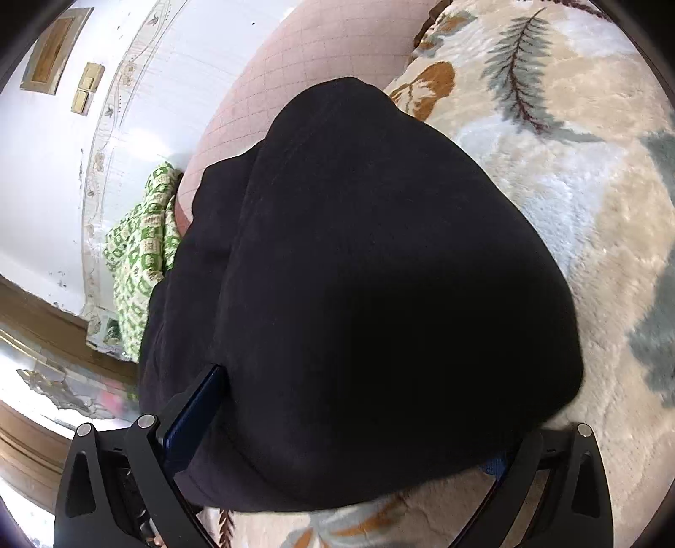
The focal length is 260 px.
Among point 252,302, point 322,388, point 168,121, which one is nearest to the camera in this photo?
point 322,388

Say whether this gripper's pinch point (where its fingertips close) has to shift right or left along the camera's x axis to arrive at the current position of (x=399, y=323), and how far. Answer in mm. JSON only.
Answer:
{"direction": "right", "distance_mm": 20}

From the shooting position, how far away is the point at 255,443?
0.092m

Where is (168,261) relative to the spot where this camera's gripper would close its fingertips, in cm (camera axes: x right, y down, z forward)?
(-34.1, -9.6, 32.5)

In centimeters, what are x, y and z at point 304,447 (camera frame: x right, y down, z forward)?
(-1.0, 5.6, 8.0)

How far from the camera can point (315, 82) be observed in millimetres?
287

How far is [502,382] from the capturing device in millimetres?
63

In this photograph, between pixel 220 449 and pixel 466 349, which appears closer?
pixel 466 349

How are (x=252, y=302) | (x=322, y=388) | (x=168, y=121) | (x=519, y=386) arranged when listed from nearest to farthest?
(x=519, y=386)
(x=322, y=388)
(x=252, y=302)
(x=168, y=121)

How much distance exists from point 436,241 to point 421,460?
0.241 feet

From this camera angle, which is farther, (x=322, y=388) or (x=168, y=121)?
(x=168, y=121)

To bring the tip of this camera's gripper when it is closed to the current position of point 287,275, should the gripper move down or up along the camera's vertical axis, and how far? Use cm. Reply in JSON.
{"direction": "up", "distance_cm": 4.3}

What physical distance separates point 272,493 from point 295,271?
100 mm

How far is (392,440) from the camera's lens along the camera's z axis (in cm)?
7.1

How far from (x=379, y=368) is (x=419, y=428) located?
24 mm

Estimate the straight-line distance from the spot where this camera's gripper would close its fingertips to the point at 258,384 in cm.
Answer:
4.5

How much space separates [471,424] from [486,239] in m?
0.061

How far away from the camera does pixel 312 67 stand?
0.273 m

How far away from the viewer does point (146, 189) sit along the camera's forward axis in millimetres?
531

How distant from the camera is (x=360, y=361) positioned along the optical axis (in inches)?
3.25

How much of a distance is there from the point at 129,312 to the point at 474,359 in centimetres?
67.8

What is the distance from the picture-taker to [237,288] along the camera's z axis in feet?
0.386

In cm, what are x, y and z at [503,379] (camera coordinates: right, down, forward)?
(5.1, 2.7, 6.3)

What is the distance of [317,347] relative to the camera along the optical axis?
89 millimetres

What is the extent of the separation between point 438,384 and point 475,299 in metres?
0.029

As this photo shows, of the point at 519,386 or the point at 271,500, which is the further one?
the point at 271,500

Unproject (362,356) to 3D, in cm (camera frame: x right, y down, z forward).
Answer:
(0.9, 2.1, 8.3)
